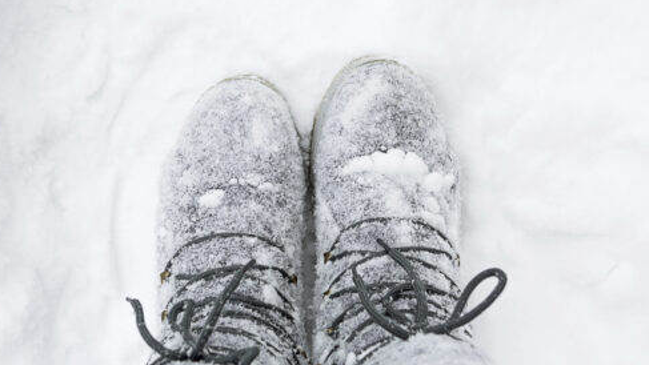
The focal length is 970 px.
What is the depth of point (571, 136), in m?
0.81
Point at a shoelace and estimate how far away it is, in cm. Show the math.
Location: (421, 300)
Edges: (361, 301), (503, 291)
Span in the image = sqrt((503 - 361)^2 + (301 - 291)^2) = 142 px
Actual span: about 9.5 cm
Distance = focal length * actual span / span in the image = 970 * 9.5 / 142 = 64.9 cm
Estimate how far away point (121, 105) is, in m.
0.84
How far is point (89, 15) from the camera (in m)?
0.83
